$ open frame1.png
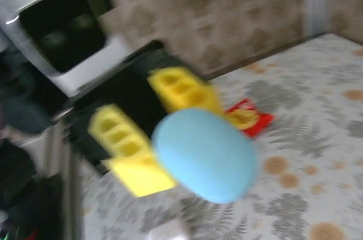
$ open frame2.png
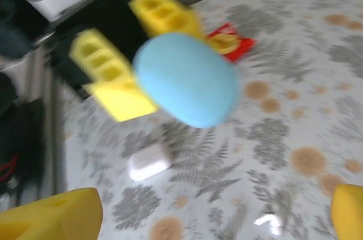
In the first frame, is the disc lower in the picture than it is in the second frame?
yes

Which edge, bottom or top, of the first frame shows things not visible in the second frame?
top

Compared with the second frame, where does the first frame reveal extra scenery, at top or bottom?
top

